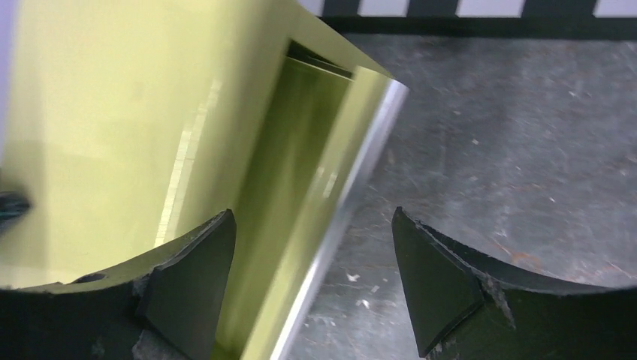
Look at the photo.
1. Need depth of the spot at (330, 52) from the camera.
The range from the camera to the spot at (330, 52) is 170 millimetres.
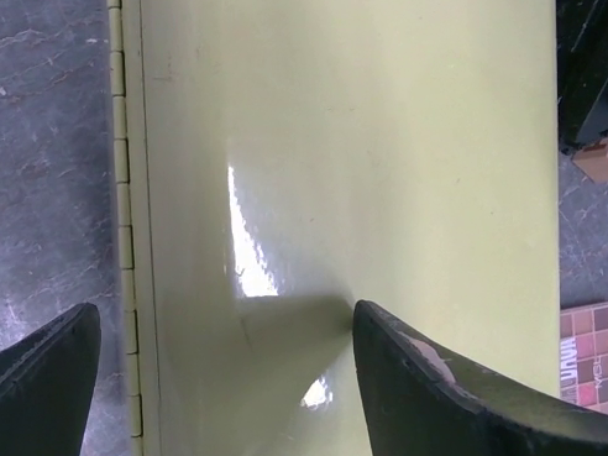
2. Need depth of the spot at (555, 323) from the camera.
The range from the camera to the spot at (555, 323) is 200 millimetres.
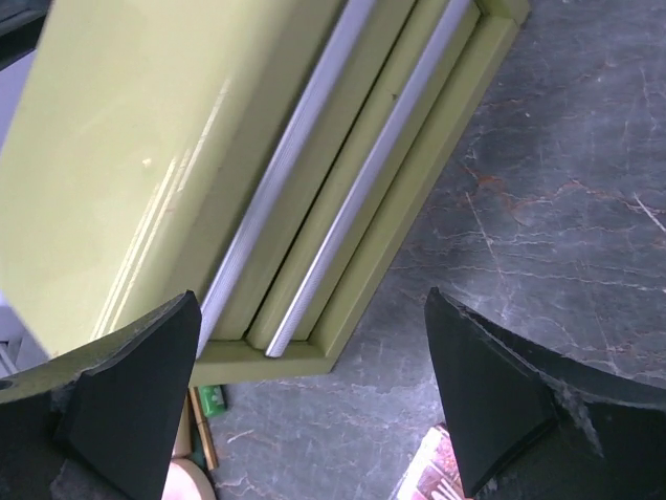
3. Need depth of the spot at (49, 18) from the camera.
The range from the camera to the spot at (49, 18) is 224 millimetres.
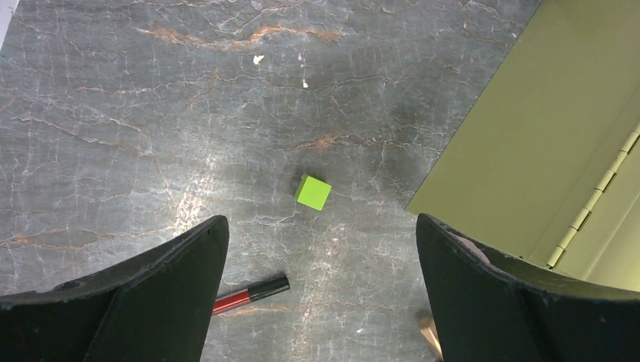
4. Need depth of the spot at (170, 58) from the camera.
The range from the camera to the spot at (170, 58) is 279 millimetres.
